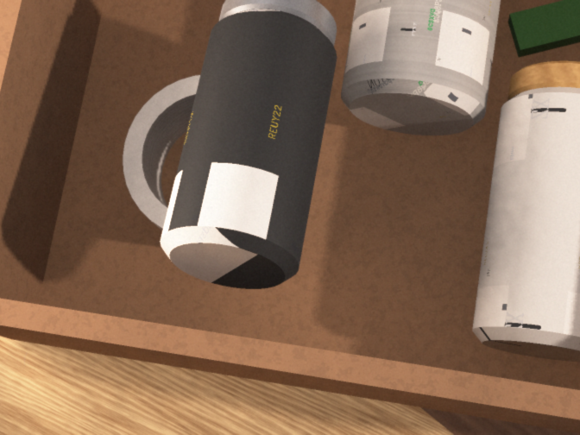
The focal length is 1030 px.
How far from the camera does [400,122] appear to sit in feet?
2.000

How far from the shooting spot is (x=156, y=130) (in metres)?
0.614

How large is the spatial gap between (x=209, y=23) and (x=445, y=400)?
0.301m

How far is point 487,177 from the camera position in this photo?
0.622 m

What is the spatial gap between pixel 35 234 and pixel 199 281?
0.336 ft

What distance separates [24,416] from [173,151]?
0.186 meters

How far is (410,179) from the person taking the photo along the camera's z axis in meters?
0.627

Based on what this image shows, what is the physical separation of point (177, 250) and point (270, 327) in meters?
0.126

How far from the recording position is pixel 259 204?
0.496 meters

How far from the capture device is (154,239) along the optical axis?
0.637 metres

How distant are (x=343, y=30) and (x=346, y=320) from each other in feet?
0.605

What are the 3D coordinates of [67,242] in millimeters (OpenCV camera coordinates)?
(-139, 16, 643)

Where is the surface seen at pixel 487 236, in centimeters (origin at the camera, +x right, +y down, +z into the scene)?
(10.8, 1.1, 56.6)

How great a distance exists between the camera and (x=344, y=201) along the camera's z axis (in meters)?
0.629

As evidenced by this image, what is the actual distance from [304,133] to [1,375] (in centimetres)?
25.7

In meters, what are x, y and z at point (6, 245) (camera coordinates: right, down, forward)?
(-0.160, 0.016, 0.578)

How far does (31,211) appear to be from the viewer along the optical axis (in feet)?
1.990

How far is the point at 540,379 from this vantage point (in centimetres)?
59.1
